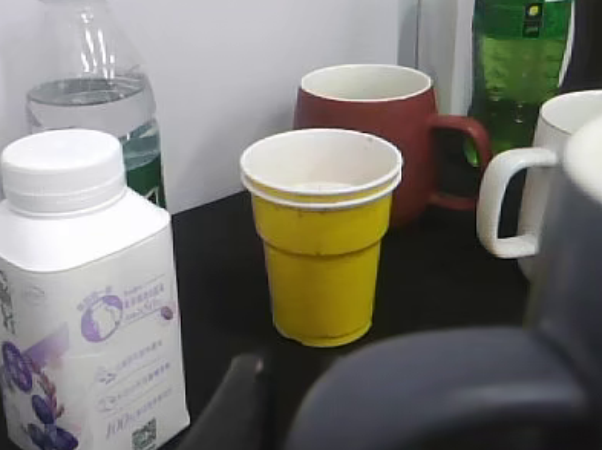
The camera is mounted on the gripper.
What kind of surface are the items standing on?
They are standing on a dark, black surface with a pale wall behind it.
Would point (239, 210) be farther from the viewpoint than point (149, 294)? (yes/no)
Yes
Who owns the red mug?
The photo doesn't show who owns it, so I can't tell.
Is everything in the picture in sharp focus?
No, the dark grey object close to the camera at the lower right is blurry.
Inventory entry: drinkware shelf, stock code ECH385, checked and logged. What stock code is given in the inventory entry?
ECH385
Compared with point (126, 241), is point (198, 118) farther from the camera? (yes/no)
Yes
